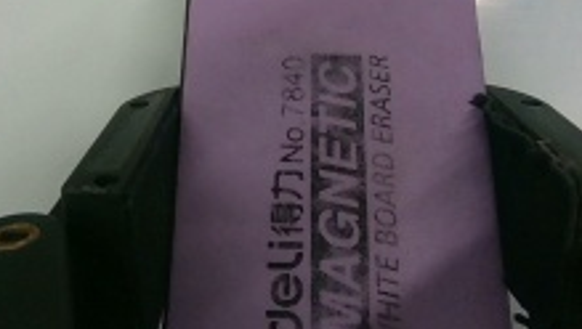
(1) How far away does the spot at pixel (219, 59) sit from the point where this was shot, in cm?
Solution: Around 8.8 cm.
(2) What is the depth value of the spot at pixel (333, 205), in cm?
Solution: That's 8.2 cm.
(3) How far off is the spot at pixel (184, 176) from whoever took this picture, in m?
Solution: Maybe 0.083 m.
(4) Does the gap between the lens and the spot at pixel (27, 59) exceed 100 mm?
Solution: Yes
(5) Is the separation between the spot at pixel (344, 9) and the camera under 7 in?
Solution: Yes
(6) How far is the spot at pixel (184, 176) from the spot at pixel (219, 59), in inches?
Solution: I get 0.7 in.
